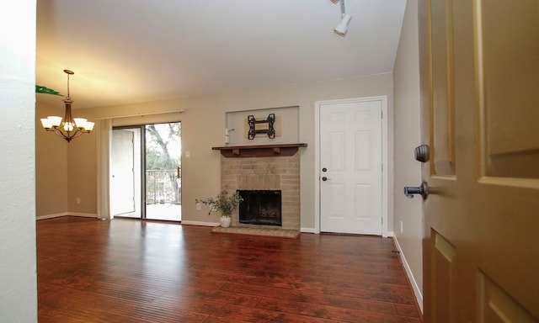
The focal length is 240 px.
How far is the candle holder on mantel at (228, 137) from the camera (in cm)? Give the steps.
Endpoints: (232, 127), (226, 144)
Real size ≈ 32.3 cm
Size in the image = √((232 − 226)² + (144 − 127)²) = 18 px
Depth = focal length × real size / size in the image = 240 × 32.3 / 18 = 430.7 cm
